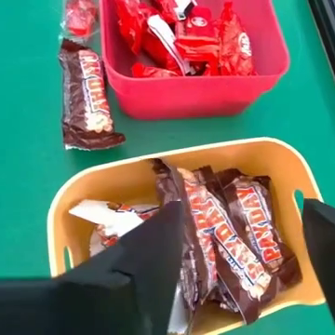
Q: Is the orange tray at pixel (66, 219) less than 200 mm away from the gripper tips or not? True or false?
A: True
